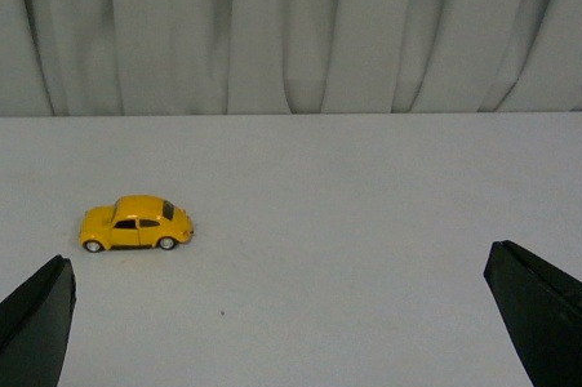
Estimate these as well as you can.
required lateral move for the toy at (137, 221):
left
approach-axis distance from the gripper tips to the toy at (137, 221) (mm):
264
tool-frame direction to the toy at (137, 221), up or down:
down
